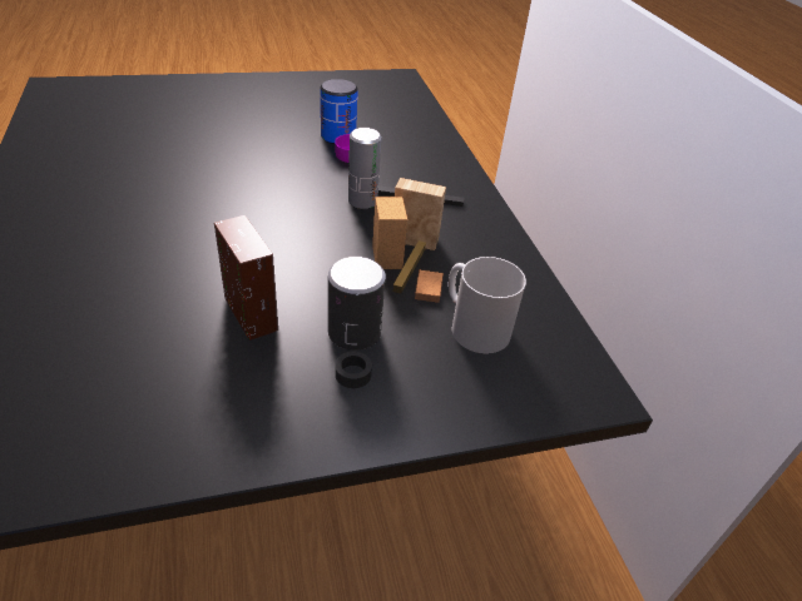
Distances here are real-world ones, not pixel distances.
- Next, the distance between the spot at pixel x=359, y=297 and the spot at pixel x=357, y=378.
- ~10.3 centimeters.
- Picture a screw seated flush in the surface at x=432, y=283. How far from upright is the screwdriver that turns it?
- ~0 degrees.
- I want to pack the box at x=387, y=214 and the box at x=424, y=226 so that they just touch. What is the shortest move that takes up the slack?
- ~0.9 centimeters.
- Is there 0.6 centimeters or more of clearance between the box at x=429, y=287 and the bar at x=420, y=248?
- Yes.
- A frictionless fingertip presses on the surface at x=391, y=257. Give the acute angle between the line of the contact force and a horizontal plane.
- ~0 degrees.
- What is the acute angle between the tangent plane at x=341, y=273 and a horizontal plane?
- ~0 degrees.
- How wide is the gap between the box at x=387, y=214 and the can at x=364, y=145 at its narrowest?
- ~10.5 centimeters.
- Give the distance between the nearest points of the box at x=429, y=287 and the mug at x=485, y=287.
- ~2.3 centimeters.
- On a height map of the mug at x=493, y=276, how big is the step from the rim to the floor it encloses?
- ~10.0 centimeters.
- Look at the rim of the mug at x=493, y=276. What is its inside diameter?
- ~8.3 centimeters.
